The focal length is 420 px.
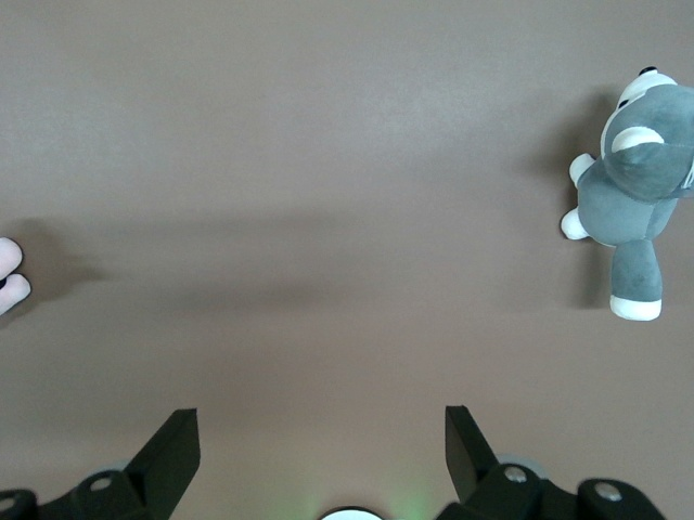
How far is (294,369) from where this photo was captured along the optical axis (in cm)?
63.0

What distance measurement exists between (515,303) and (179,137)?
1.691 feet

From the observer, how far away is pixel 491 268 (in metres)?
0.584

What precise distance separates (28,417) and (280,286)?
469mm

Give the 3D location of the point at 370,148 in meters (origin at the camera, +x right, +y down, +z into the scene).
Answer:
(0.027, -0.148, 0.551)

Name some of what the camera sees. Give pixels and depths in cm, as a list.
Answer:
- grey husky [634, 190]: 43.7 cm

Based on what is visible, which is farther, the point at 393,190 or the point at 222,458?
the point at 222,458

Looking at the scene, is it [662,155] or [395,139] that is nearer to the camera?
[662,155]

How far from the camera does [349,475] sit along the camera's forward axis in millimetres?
671

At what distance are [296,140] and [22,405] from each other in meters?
0.602

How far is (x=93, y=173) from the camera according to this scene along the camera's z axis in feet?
1.865

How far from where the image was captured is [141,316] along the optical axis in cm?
61.7

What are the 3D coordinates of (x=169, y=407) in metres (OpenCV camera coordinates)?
(-0.281, 0.228, 0.651)

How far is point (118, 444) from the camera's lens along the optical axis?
2.197 feet

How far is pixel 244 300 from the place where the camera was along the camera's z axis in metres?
0.606

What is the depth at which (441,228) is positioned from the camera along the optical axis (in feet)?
1.879

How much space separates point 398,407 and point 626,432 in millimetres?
352

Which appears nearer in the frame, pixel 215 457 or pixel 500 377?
pixel 500 377
